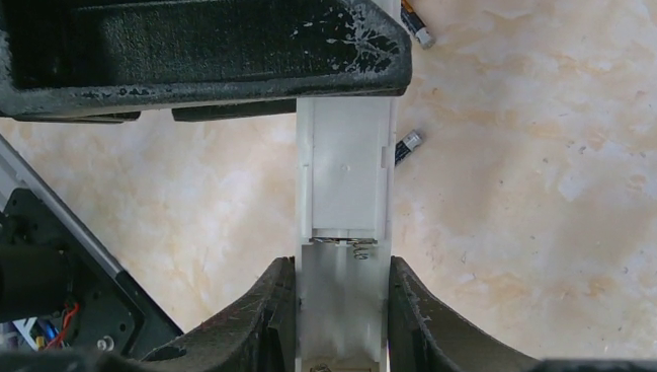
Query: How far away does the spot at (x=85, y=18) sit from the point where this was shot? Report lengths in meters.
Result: 0.101 m
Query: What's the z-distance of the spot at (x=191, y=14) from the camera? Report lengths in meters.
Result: 0.103 m
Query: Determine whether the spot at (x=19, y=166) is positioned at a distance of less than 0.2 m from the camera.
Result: no
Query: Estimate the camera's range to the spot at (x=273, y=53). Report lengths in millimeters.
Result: 105 mm
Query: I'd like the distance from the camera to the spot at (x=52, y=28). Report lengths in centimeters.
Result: 9.9 cm
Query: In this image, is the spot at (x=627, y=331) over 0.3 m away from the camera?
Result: no
